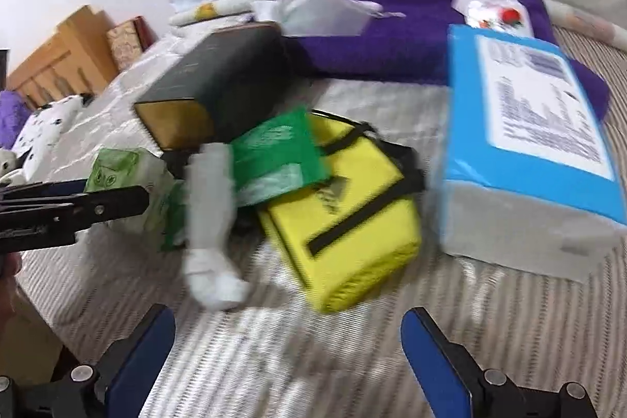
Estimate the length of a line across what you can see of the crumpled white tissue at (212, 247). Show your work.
Real size ≈ 8.9 cm
Edges: (200, 152), (220, 311)
Size in the image = sqrt((220 - 200)^2 + (311 - 152)^2) = 160 px
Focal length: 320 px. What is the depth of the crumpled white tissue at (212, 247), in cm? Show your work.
Distance from the camera = focal length * real size / size in the image = 320 * 8.9 / 160 = 17.8 cm
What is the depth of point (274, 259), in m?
0.177
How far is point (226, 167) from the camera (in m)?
0.175
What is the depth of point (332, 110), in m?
0.237
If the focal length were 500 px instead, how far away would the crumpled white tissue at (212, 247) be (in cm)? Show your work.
Distance from the camera = focal length * real size / size in the image = 500 * 8.9 / 160 = 27.8 cm
